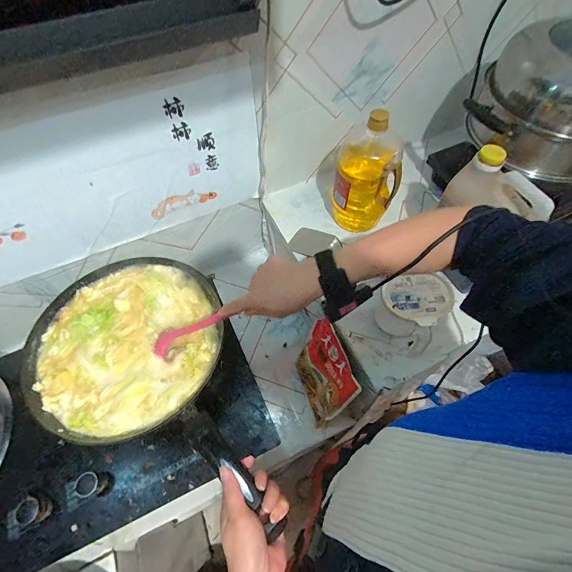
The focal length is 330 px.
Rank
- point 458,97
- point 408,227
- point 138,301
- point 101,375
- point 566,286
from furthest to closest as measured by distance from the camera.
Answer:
point 458,97 > point 138,301 > point 101,375 > point 408,227 > point 566,286

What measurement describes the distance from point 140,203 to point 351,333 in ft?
1.518

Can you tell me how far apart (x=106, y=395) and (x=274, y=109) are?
553mm

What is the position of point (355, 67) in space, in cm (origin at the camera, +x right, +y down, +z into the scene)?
(11.9, -37.6, 56.4)

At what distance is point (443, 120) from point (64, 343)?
0.829 m

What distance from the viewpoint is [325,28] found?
0.510 meters

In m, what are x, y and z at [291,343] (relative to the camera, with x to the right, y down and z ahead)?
(0.013, 0.136, 0.773)

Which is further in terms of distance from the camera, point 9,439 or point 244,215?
point 244,215

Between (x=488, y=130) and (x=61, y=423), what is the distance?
766mm

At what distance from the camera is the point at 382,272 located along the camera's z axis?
0.392 meters

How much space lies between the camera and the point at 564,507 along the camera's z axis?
0.179 m

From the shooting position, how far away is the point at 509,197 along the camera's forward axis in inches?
18.13

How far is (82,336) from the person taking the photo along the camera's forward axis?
21.16 inches

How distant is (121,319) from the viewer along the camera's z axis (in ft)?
1.823

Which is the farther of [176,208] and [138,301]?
[176,208]

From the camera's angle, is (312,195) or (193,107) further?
(312,195)

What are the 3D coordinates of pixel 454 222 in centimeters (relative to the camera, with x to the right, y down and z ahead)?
(18.7, -7.0, 36.5)

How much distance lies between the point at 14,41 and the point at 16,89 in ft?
0.190

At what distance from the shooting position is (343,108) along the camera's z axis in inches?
24.91

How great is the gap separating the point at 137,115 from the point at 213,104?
0.119m

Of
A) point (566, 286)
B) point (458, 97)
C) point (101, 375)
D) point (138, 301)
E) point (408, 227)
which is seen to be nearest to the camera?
point (566, 286)

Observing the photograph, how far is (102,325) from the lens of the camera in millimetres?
550

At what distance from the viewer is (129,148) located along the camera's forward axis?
539 millimetres
